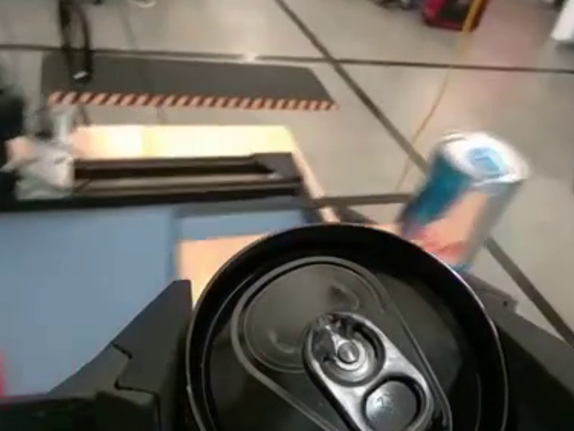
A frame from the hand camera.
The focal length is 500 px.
* **the spot at pixel <441, 84> distance from viewpoint:** 3.34m
* **nearer of the spot at pixel <11, 230> and the spot at pixel <193, 2>:** the spot at pixel <11, 230>
* **camera range to the spot at pixel <484, 78>:** 3.55m
* **more distant: the spot at pixel <208, 366> or the spot at pixel <168, 61>:** the spot at pixel <168, 61>
* **the spot at pixel <107, 60> depth value:** 2.71m
* **line length the spot at pixel <441, 84> to the spot at pixel <11, 230>:** 3.23m
